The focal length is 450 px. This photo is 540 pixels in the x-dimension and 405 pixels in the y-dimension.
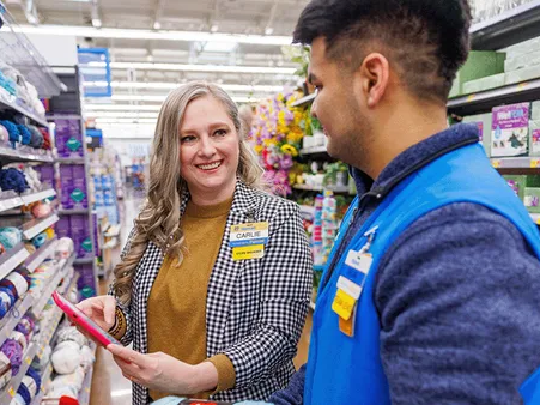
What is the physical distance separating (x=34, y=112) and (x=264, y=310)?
115 inches

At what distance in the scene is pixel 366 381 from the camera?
2.20 ft

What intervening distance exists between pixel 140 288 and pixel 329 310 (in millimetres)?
959

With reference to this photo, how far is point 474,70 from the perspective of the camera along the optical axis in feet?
9.98

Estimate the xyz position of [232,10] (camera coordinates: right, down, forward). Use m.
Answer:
(-0.85, -4.37, 10.23)

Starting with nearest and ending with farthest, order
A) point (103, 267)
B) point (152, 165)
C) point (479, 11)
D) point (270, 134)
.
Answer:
point (152, 165) < point (479, 11) < point (270, 134) < point (103, 267)

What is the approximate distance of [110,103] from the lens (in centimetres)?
1851

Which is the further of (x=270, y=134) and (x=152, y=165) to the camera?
(x=270, y=134)

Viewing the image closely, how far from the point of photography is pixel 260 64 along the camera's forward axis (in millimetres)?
14375

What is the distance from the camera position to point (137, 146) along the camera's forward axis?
83.1ft

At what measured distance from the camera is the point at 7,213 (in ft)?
11.4

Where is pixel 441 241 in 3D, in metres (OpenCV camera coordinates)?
(0.21, 0.05, 0.56)

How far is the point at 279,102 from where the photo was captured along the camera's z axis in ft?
17.6

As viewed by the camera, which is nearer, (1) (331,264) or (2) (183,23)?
(1) (331,264)

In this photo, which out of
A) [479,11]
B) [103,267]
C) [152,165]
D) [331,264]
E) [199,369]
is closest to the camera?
[331,264]

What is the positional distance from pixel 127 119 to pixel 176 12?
47.5ft

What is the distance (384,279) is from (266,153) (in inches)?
189

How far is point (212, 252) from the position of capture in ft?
5.04

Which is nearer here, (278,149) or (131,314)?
(131,314)

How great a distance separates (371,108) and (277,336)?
35.4 inches

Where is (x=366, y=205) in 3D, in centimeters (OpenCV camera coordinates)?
(17, 1, 81)

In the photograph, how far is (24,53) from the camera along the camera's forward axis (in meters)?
3.88

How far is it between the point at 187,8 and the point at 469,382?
422 inches
